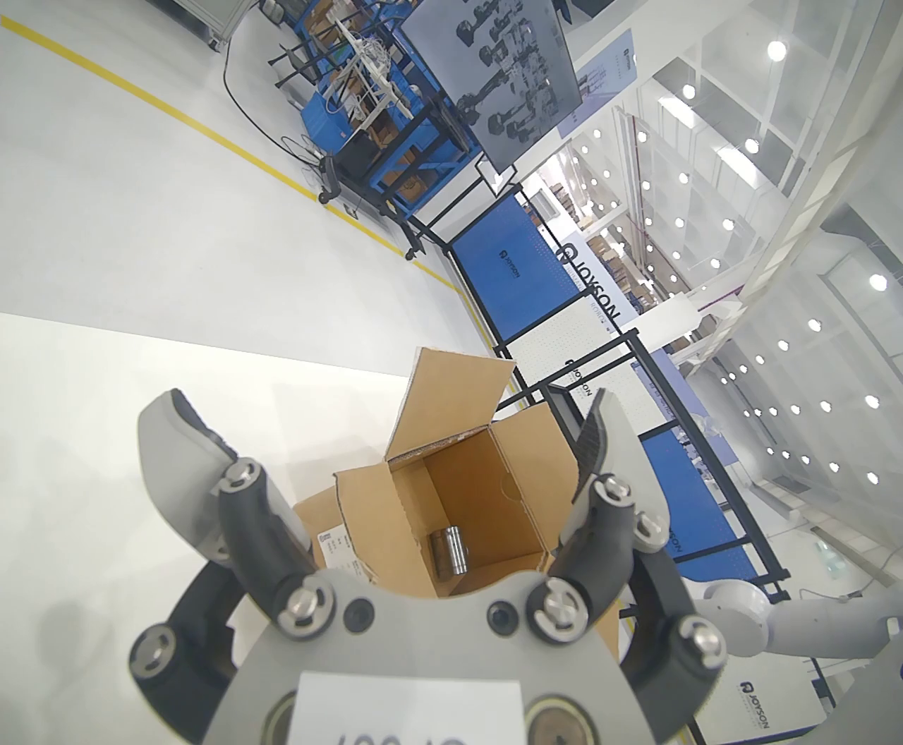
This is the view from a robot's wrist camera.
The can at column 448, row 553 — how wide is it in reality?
60 mm.
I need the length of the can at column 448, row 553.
87 mm.
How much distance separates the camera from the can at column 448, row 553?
538 mm.
